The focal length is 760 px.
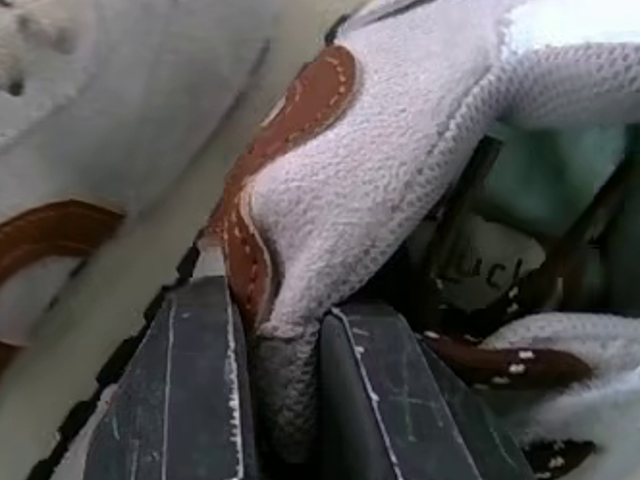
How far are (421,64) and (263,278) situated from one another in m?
0.032

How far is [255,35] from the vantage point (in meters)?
0.159

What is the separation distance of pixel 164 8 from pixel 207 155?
35mm

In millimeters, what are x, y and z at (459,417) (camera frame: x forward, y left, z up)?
(71, -13, -16)

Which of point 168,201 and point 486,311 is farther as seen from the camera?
point 168,201

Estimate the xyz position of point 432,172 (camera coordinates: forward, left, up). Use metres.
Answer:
(0.088, -0.012, 0.007)

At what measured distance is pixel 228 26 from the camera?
0.152 metres

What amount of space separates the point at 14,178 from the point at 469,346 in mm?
71

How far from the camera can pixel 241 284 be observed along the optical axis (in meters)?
0.091

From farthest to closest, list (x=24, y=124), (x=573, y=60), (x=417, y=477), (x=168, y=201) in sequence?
1. (x=168, y=201)
2. (x=24, y=124)
3. (x=573, y=60)
4. (x=417, y=477)

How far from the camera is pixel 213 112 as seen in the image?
6.13 inches

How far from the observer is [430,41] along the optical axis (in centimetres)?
9.7

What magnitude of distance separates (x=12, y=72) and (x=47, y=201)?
2.2 cm

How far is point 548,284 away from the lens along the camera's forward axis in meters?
0.114

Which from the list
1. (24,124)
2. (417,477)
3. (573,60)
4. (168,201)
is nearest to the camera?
(417,477)

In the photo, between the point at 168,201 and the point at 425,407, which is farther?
the point at 168,201

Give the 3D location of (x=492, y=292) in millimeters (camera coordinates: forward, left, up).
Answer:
(117, -25, -8)

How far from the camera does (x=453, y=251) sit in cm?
11.5

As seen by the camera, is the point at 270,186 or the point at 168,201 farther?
the point at 168,201

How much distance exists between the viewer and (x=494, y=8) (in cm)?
9.7

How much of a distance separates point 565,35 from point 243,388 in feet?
0.168

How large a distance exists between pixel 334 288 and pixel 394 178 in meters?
0.014

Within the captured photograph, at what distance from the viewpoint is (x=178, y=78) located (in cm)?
14.4
